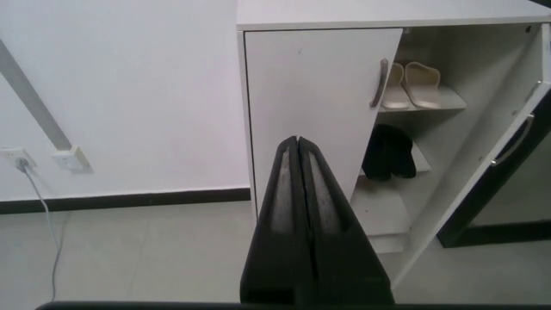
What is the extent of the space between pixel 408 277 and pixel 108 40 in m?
1.060

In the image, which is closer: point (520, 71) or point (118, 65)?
point (520, 71)

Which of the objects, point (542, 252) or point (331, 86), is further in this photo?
point (542, 252)

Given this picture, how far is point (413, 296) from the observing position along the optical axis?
0.849 metres

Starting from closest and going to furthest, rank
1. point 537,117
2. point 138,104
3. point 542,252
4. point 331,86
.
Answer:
point 331,86, point 537,117, point 138,104, point 542,252

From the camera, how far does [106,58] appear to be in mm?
656

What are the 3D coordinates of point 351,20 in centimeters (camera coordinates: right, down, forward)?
(10.7, -19.0, 38.4)

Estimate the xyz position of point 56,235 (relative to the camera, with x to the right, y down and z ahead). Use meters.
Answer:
(-0.750, 0.265, 0.968)

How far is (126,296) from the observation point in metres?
0.812

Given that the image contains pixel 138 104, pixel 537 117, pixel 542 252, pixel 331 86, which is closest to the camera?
pixel 331 86

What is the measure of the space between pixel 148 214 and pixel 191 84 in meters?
0.548

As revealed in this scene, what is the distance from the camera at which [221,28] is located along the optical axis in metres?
0.630

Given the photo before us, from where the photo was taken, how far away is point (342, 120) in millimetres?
511

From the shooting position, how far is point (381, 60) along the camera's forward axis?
0.436m

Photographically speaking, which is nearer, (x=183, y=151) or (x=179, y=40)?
(x=179, y=40)

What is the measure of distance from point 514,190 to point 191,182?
96.8cm

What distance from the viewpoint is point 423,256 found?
940mm

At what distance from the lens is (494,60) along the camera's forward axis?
1.724 ft

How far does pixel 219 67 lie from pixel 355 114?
0.368 metres

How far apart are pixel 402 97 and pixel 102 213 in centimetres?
104.5

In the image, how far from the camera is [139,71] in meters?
0.684

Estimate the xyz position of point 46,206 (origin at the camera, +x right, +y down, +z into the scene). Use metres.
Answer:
(-0.813, 0.170, 1.005)

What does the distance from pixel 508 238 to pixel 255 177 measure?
0.968 m
